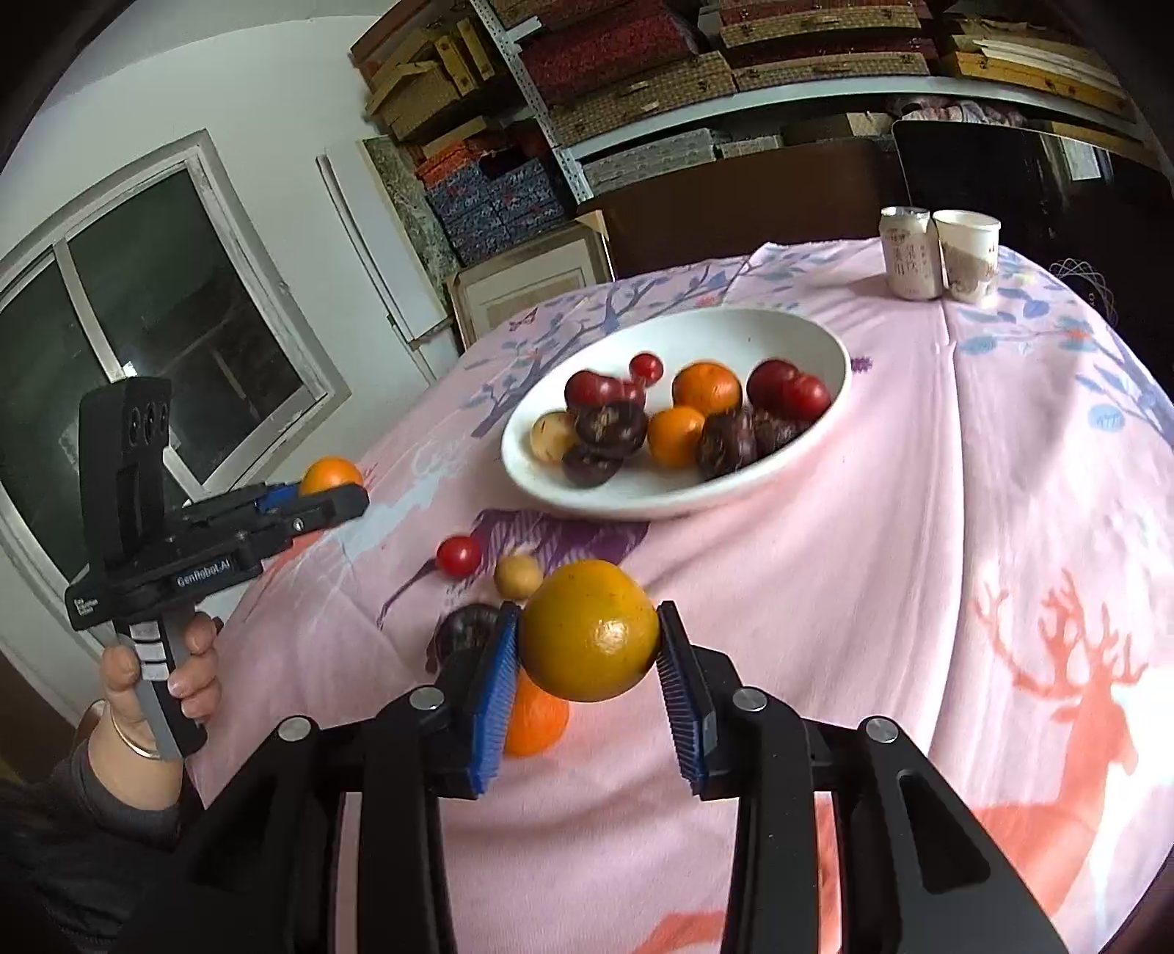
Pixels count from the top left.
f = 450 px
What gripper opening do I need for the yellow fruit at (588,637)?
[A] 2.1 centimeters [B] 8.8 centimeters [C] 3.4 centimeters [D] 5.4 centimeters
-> C
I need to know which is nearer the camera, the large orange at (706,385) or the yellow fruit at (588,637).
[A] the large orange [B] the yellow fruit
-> B
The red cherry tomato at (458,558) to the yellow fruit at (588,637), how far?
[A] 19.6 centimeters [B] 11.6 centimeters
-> A
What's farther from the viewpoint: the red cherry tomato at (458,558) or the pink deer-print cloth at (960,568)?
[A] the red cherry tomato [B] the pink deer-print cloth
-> A
